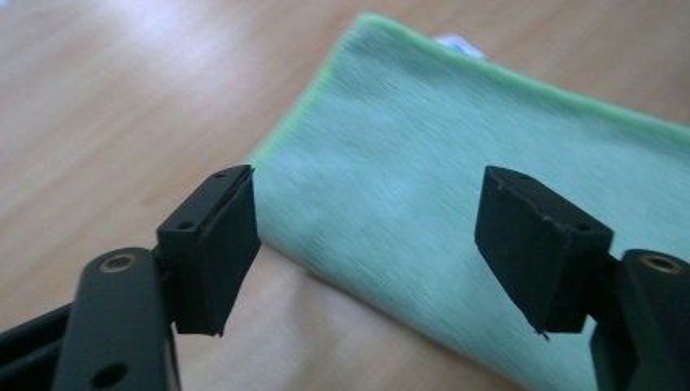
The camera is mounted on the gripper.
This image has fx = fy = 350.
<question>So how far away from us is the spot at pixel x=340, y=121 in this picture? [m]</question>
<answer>0.171 m.</answer>
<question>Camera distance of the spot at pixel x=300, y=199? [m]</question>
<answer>0.155 m.</answer>
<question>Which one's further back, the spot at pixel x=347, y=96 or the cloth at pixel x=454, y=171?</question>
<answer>The spot at pixel x=347, y=96.</answer>
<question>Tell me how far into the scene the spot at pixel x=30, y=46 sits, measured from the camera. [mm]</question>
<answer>219 mm.</answer>
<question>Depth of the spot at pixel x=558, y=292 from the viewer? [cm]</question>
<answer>7.1 cm.</answer>
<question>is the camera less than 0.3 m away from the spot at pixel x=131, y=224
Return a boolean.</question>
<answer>True</answer>
